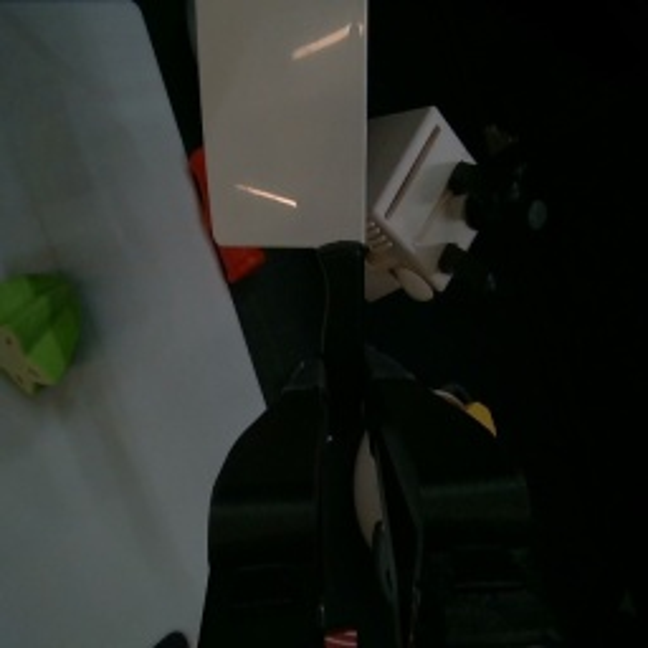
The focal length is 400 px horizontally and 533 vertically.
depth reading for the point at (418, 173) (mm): 245
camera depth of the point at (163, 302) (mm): 264
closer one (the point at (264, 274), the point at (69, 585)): point at (69, 585)
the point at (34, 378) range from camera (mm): 206
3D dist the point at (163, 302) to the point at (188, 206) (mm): 55
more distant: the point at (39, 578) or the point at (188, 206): point at (188, 206)
